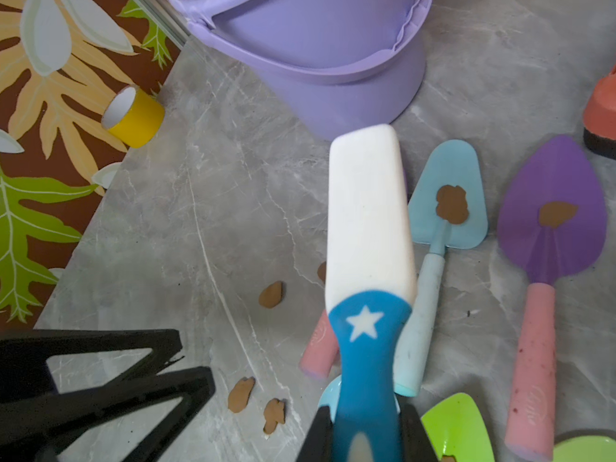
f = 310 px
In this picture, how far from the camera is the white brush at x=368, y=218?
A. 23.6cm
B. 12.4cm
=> B
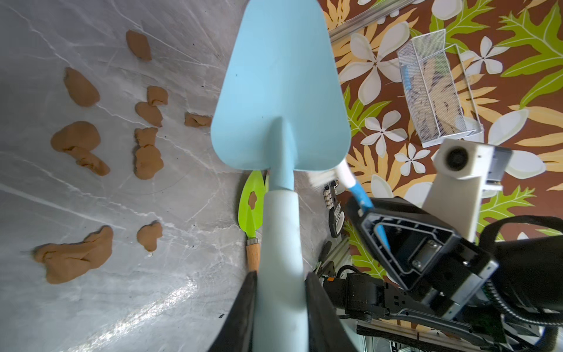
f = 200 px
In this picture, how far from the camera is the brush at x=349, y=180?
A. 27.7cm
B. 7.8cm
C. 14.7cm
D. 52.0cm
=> C
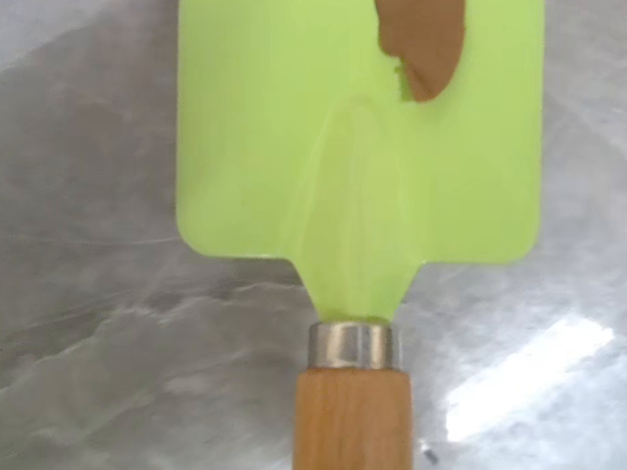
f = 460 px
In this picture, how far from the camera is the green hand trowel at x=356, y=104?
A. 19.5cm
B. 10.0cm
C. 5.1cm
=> B
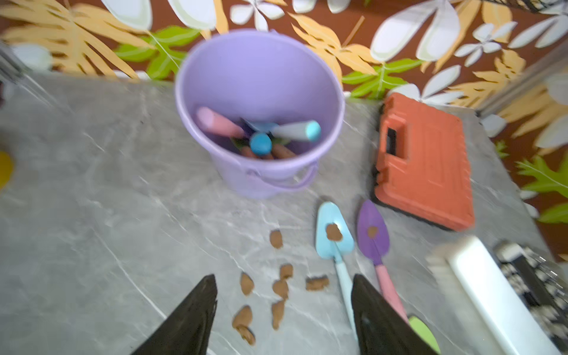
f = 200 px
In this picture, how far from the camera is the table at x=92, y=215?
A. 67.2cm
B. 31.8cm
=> B
